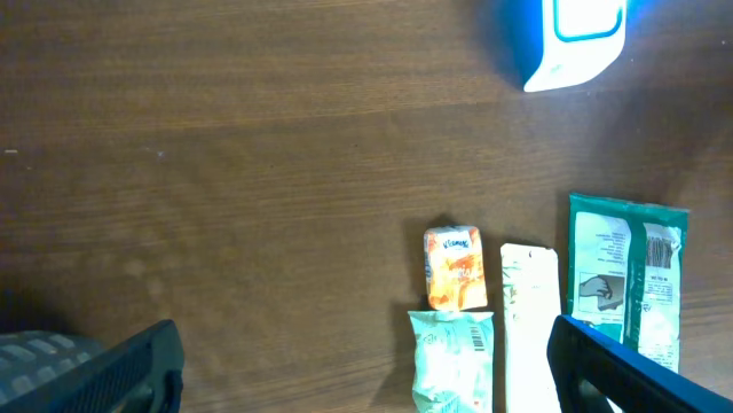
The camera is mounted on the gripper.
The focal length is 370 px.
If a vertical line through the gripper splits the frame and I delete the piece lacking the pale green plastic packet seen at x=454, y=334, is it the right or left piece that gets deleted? Left.
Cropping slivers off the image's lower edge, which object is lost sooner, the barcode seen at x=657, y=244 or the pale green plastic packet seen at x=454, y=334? The pale green plastic packet.
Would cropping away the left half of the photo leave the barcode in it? Yes.
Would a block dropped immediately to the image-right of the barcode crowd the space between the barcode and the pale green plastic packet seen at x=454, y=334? No.
